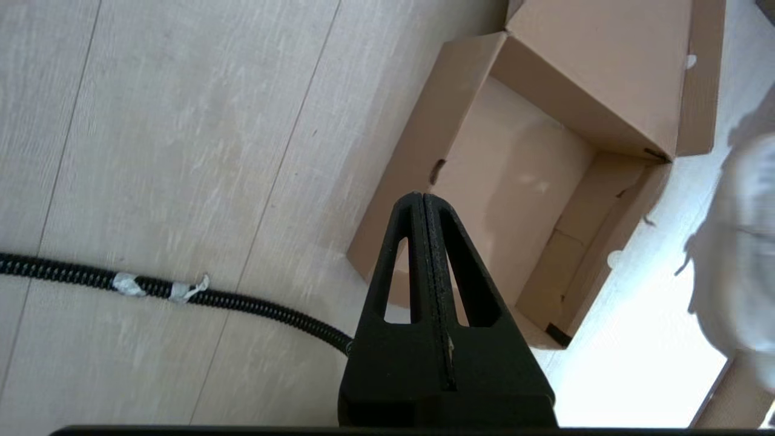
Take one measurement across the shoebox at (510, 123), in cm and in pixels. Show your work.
Actual size ≈ 35.8 cm
Edge pixels: (425, 84), (660, 193)
Size in the image = sqrt((660 - 425)^2 + (193 - 84)^2) = 259 px
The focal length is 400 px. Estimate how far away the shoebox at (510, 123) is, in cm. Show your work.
Depth = focal length * actual size / size in the image = 400 * 35.8 / 259 = 55.3 cm
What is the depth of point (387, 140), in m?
0.528
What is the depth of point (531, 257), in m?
0.666
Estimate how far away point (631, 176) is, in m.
0.577
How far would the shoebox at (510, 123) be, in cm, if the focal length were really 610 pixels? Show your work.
Depth = focal length * actual size / size in the image = 610 * 35.8 / 259 = 84.3 cm
